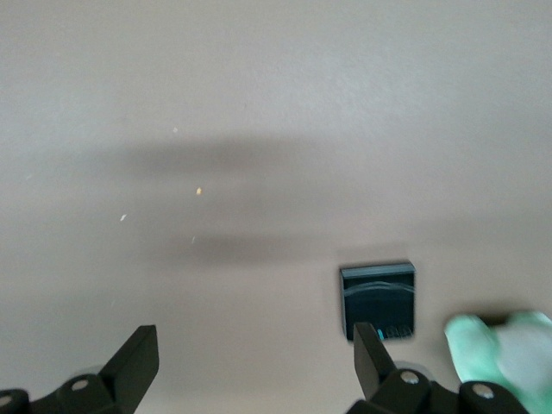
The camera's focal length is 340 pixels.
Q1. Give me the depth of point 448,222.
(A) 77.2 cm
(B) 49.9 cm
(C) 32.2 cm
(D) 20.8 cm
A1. C

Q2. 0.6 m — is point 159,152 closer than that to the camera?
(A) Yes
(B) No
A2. A

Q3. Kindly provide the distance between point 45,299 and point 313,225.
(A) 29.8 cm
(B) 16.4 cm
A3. A

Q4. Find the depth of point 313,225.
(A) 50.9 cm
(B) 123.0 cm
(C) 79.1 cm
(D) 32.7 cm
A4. D

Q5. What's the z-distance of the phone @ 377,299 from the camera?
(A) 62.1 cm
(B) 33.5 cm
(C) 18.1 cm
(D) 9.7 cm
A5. B

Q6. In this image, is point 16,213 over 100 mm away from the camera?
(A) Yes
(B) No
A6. A

